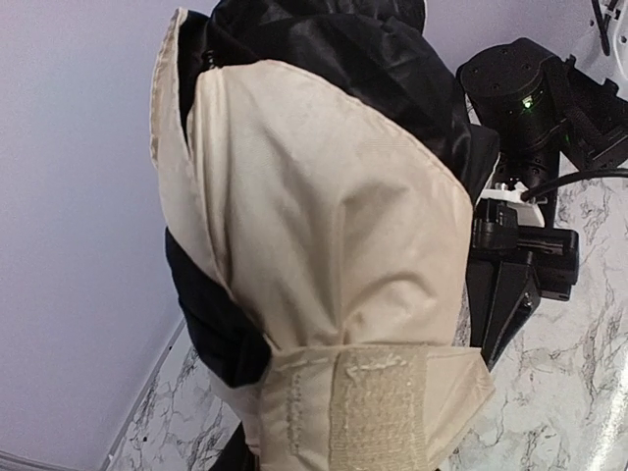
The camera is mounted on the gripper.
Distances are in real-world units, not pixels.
* **the spot at pixel (45, 343) to the spot at pixel (205, 226) dist:** 0.616 metres.
* **depth at the spot at pixel (582, 91):** 0.182 metres.
* **distance camera to the spot at pixel (205, 226):** 0.061 metres.
* **straight-line distance the spot at pixel (72, 109) to the spot at pixel (69, 168):** 0.096 metres.
* **depth at the spot at pixel (226, 208):** 0.061 metres.
* **the spot at pixel (72, 109) range from camera:** 0.396 metres.
* **farther from camera (the spot at pixel (342, 389) vs the spot at pixel (45, 343)):** The spot at pixel (45, 343).
